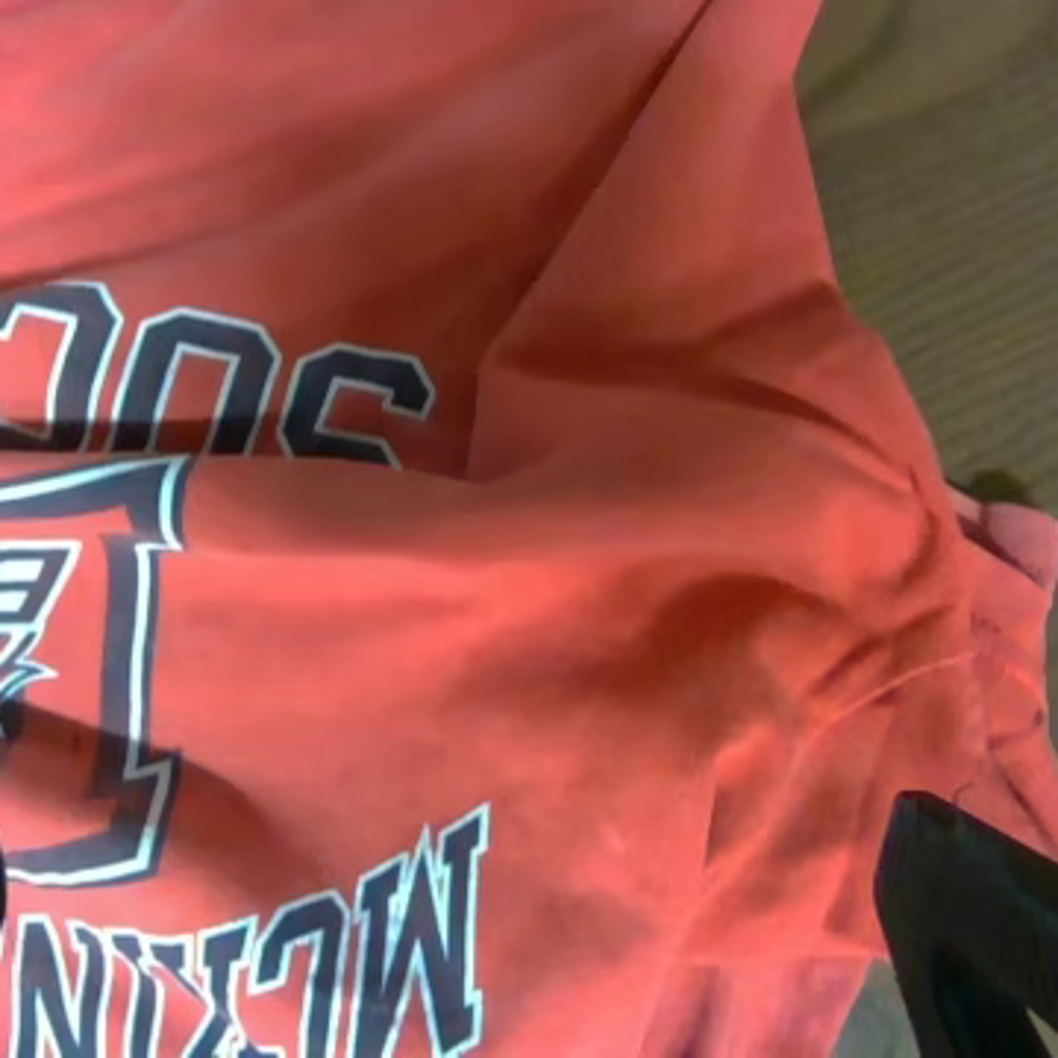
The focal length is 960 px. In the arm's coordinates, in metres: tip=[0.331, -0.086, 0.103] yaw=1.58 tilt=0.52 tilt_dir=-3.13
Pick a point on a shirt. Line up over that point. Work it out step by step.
Shirt: at (216, 442)
Where the gripper would land: (437, 742)
Offset right in the picture ≈ -0.048 m
Offset up in the picture ≈ 0.063 m
Picture right, in the arm's axes = (cos(yaw), sin(yaw)) = (cos(1.58), sin(1.58)) = (-0.009, 1.000)
Picture up, in the arm's axes = (-sin(yaw), cos(yaw)) = (-1.000, -0.009)
Move = offset right × picture right + offset up × picture up = -0.048 × (-0.009, 1.000) + 0.063 × (-1.000, -0.009) = (-0.063, -0.049) m
New position = tip + move = (0.331, -0.086) + (-0.063, -0.049) = (0.268, -0.135) m
Length of the move = √((-0.063)² + (-0.049)²) = 0.080 m
Lined up to begin with (within 0.02 m)? 0.080 ≥ 0.02, so no
